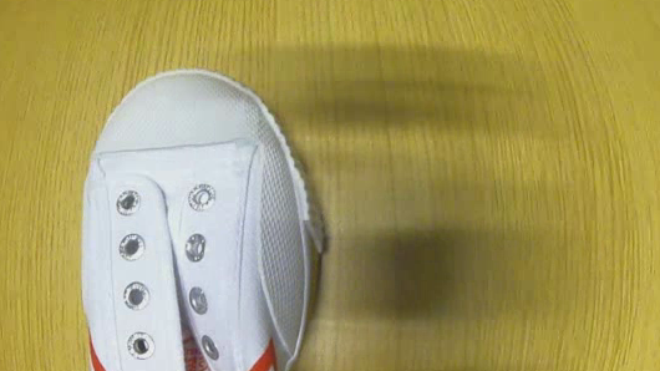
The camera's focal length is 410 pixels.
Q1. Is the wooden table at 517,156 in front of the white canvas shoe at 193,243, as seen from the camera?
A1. No

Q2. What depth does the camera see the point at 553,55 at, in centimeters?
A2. 19.3 cm

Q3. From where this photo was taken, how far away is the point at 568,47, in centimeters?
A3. 19.5 cm

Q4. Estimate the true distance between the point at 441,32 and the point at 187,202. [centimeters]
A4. 16.1 cm

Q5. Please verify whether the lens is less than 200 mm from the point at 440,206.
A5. Yes

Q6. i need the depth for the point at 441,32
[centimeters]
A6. 19.6 cm

